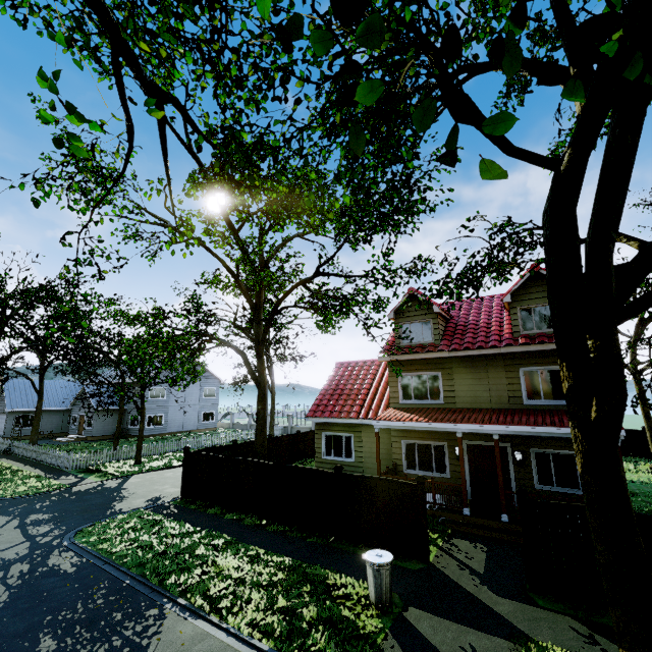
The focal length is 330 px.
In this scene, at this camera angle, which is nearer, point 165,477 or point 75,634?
point 75,634

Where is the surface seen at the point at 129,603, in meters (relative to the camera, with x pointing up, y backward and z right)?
(-6.57, -7.71, -4.64)

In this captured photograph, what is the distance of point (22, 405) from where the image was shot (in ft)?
119

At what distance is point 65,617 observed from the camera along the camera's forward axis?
7.23 meters

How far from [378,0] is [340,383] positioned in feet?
53.7

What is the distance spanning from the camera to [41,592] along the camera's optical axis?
818 centimetres

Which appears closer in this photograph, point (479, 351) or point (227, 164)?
point (227, 164)

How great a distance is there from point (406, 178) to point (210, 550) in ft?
37.0

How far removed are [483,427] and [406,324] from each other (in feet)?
19.2

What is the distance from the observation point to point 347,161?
5609 millimetres

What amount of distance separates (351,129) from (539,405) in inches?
540

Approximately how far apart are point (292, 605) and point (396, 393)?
9.57 m

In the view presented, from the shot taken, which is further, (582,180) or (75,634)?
(75,634)

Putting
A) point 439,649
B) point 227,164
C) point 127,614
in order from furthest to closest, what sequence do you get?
point 127,614
point 439,649
point 227,164

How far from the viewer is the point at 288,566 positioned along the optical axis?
897cm

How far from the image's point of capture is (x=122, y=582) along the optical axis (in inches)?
340

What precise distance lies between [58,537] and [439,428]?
46.2ft

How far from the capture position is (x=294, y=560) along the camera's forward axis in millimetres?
9195

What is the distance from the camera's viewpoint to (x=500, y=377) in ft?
43.1

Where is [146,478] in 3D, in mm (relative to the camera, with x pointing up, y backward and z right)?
(-9081, -19438, -10721)

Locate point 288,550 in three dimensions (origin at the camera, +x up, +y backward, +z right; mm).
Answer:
(-6874, -9977, -1138)

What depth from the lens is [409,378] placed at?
1526cm

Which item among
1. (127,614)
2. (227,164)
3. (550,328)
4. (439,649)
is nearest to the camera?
(227,164)
